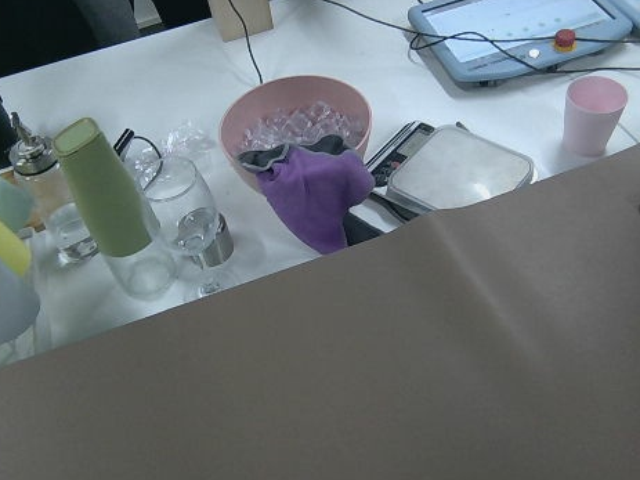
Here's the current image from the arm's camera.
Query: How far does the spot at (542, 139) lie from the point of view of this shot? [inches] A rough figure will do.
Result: 35 inches, roughly.
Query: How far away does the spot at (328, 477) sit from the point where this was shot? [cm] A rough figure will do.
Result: 52 centimetres, roughly.
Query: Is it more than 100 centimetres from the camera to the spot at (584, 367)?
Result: no
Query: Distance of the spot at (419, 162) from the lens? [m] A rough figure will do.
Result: About 0.83 metres.
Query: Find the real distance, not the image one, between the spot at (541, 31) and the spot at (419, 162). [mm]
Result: It comes to 348 millimetres.
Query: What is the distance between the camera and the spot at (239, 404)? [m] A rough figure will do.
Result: 0.57 metres, roughly.
